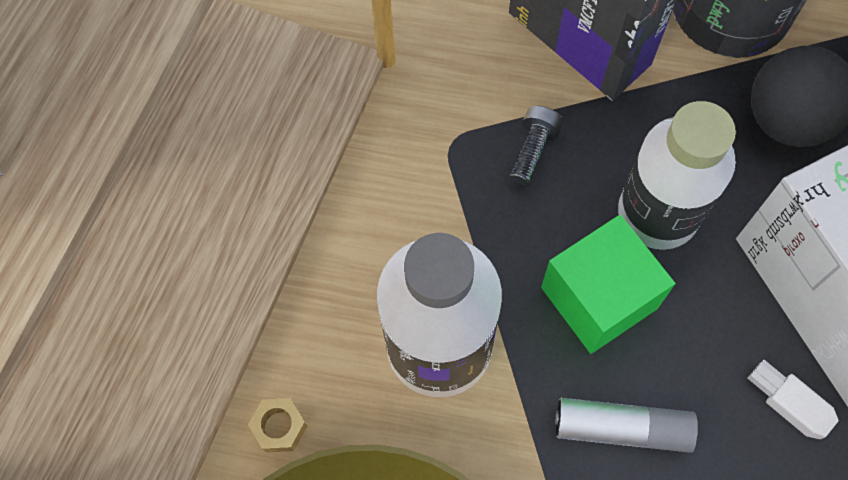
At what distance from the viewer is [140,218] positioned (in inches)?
22.74

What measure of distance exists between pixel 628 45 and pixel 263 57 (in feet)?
0.711

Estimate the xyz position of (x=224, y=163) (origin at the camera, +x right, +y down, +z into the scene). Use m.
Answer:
(-0.115, -0.044, 0.589)

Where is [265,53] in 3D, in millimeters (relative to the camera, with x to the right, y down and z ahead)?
(-96, -112, 614)

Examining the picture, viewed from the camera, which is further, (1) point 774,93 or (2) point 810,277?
(1) point 774,93

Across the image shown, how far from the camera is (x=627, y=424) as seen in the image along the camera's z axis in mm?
520

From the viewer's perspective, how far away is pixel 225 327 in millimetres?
555

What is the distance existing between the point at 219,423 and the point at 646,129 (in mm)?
296

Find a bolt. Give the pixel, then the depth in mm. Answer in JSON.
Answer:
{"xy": [535, 140], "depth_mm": 582}

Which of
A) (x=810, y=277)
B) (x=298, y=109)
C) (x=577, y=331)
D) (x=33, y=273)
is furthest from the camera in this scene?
(x=298, y=109)

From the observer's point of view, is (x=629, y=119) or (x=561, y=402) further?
(x=629, y=119)

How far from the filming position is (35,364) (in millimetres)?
549

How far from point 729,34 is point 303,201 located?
10.43 inches

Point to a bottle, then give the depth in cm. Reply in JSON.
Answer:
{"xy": [679, 175], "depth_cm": 49.9}

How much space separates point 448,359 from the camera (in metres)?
0.468

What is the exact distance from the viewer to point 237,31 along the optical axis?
61.9cm

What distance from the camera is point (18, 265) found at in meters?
0.309

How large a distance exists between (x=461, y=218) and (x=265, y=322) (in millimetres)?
125

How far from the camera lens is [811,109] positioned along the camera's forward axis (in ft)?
1.802
